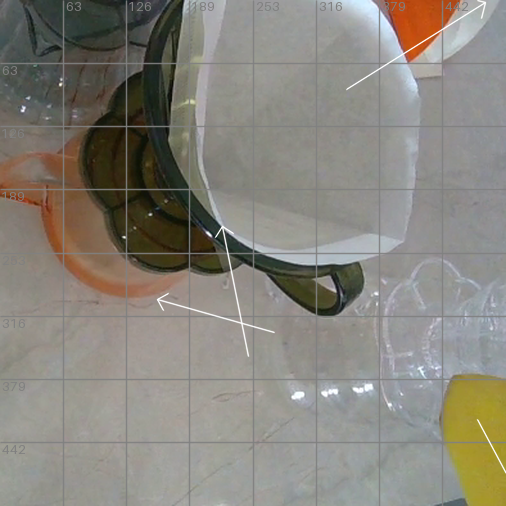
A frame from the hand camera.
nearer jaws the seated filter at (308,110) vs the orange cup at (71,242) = the seated filter
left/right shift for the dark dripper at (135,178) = 22mm left
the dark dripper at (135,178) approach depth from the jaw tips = 133mm
